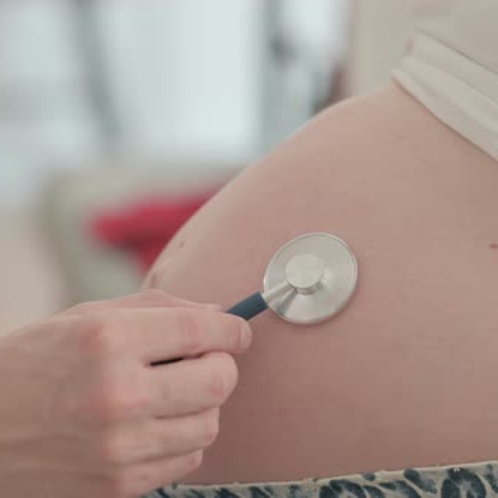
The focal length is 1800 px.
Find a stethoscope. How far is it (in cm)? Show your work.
Location: (305, 281)
Opposite edges: (231, 314), (353, 255)
Apparent span = √((353 − 231)² + (314 − 255)²) = 136 px
Actual span ≈ 6.4 cm
Distance from the camera = focal length × actual span ÷ apparent span = 1800 × 6.4 ÷ 136 = 84.7 cm
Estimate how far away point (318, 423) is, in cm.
84.9
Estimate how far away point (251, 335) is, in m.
0.853
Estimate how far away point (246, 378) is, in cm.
86.0
